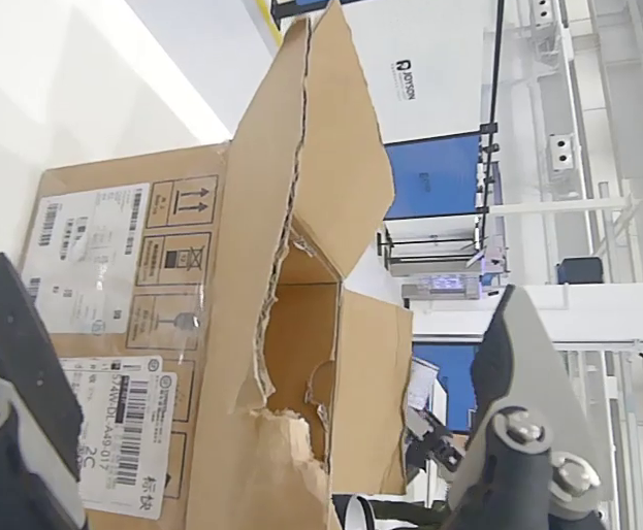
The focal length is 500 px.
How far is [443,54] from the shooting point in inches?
112.64

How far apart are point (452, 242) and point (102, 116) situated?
5.796 m

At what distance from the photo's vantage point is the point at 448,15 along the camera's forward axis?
2.593 meters

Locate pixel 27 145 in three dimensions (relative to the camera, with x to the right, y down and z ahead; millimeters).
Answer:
(-217, -89, 340)

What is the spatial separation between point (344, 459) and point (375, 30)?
8.712 feet

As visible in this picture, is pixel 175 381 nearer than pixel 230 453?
No

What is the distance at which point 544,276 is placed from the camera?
7.939 metres

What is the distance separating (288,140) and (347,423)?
0.421m

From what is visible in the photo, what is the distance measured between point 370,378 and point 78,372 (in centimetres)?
37.1

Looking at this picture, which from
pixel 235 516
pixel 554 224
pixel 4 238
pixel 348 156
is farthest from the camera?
pixel 554 224

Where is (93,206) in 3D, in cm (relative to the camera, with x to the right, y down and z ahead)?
(-15.3, -4.0, 31.6)

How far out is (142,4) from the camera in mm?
1487

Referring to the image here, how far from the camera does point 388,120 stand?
3497 mm

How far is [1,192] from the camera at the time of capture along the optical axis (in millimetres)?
318

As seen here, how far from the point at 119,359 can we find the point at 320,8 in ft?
8.806

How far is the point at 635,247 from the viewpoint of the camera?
7530 mm

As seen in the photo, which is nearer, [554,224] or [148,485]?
[148,485]

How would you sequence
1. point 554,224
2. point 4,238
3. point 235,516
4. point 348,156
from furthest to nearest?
point 554,224, point 348,156, point 4,238, point 235,516

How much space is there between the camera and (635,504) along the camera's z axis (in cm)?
721.4

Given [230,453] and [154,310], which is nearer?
[230,453]

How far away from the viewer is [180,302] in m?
0.272

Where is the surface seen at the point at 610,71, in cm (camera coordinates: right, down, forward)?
(447.4, -301.3, 803.5)

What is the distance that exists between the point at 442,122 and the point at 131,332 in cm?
348.8
